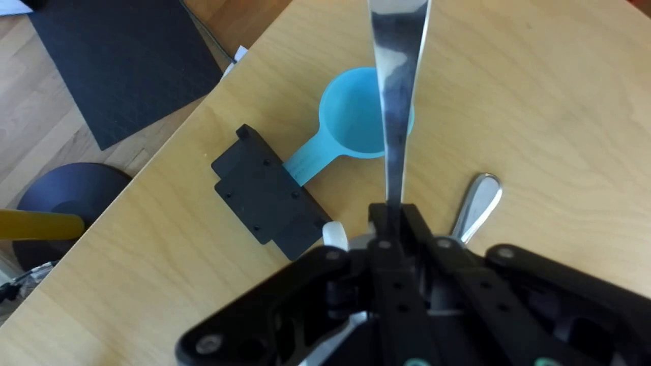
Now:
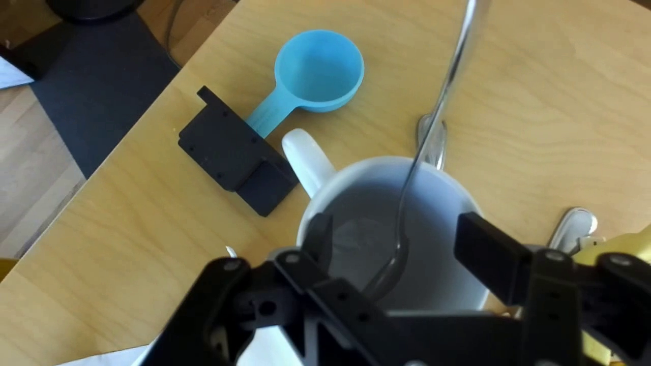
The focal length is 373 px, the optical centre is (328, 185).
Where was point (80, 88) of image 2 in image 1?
[83, 26]
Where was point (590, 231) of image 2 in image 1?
hidden
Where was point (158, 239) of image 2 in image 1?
[184, 270]
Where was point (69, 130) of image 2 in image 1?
[71, 71]
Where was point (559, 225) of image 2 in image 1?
hidden
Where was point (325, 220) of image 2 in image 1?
moved
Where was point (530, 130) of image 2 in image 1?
[571, 195]
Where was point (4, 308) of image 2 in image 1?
[29, 325]
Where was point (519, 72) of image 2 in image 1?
[570, 129]
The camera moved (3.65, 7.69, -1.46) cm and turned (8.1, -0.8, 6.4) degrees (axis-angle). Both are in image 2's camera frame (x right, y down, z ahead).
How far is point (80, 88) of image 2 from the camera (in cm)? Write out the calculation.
In image 1: (83, 26)
Lens distortion: small
Corrected for the turn = (83, 26) rotated by (-8.1, 0.8, -6.4) degrees = (88, 112)
Parallax in y = 112 - 88 = 24 px
Pixels from centre = 112 - 185 = -73 px
Depth = (focal length * move down - pixels from centre * move ahead) / parallax = (373 * 7.69 - (-73) * (-1.46)) / 24 = (2868.37 - 106.58) / 24 = 2761.79 / 24 = 115.1 cm
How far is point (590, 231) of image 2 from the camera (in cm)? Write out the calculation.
In image 1: hidden, so can't triangulate
Depth by eye: about 29.9 cm
